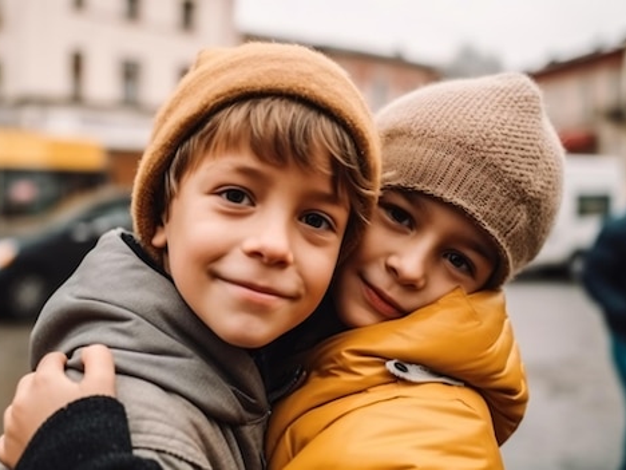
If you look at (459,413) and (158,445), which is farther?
(459,413)

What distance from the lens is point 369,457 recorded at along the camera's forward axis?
3.78 ft

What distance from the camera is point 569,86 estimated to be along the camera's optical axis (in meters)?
33.5

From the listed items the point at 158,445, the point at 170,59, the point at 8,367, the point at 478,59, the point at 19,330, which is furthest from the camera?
the point at 478,59

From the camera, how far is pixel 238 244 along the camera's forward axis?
115cm

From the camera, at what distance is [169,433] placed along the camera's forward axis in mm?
1013

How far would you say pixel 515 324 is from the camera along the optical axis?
436 inches

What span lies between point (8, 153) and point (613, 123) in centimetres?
2686

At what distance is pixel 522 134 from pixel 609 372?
7.35 meters

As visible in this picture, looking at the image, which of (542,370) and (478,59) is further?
(478,59)

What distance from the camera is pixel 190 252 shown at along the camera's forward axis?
1172 millimetres

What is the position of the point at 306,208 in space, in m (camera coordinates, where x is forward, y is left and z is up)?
(1.21, 0.01, 0.04)

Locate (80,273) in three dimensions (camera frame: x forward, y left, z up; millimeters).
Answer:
(1276, 416, -70)

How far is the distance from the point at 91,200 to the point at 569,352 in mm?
6676

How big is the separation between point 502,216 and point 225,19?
2949 cm

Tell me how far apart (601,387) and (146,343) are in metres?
7.21

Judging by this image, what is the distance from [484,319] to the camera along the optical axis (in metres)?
1.48

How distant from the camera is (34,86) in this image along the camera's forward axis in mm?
24211

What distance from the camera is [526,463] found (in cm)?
507

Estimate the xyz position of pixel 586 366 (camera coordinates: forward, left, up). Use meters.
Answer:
(8.37, -3.09, -1.48)

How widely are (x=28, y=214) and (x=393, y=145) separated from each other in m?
13.4

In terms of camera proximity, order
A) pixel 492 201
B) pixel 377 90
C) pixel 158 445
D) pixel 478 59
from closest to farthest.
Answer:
pixel 158 445 < pixel 492 201 < pixel 377 90 < pixel 478 59

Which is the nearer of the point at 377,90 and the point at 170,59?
the point at 170,59
